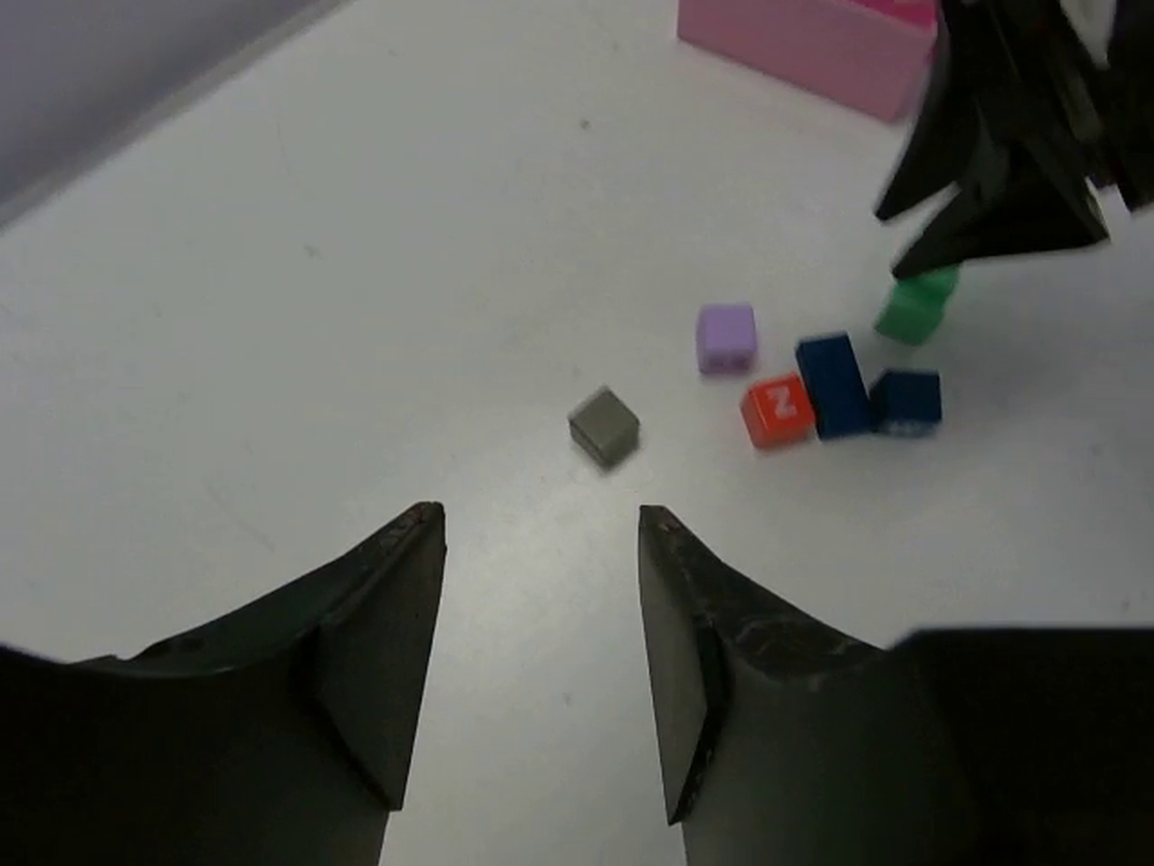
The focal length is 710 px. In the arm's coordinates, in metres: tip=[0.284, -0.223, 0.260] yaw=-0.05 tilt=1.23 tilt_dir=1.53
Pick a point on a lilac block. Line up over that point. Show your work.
Lilac block: at (727, 332)
Spot straight below the gripper: (569, 629)
Gap right in the picture: about 0.090 m
Gap up in the picture: about 0.161 m
Picture right, in the arm's axes = (cos(yaw), sin(yaw)) = (cos(-0.05), sin(-0.05)) = (0.999, -0.050)
Picture up, in the arm's axes = (-sin(yaw), cos(yaw)) = (0.050, 0.999)
Move = gap right * picture right + gap up * picture up = 0.090 * (0.999, -0.050) + 0.161 * (0.050, 0.999) = (0.098, 0.156) m
Goal = tip + move = (0.284, -0.223) + (0.098, 0.156) = (0.382, -0.067) m
Distance to move = sqrt(0.098^2 + 0.156^2) = 0.184 m
Lined up to begin with (within 0.02 m)? 0.184 >= 0.02, so no
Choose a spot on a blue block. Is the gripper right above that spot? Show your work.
Blue block: at (826, 361)
Spot straight below the gripper: (569, 629)
Gap right in the picture: about 0.150 m
Gap up in the picture: about 0.149 m
Picture right, in the arm's axes = (cos(yaw), sin(yaw)) = (cos(-0.05), sin(-0.05)) = (0.999, -0.050)
Picture up, in the arm's axes = (-sin(yaw), cos(yaw)) = (0.050, 0.999)
Move = gap right * picture right + gap up * picture up = 0.150 * (0.999, -0.050) + 0.149 * (0.050, 0.999) = (0.157, 0.141) m
Goal = tip + move = (0.284, -0.223) + (0.157, 0.141) = (0.441, -0.082) m
Distance to move = sqrt(0.157^2 + 0.141^2) = 0.211 m
Lined up (within 0.02 m)? 0.211 >= 0.02, so no
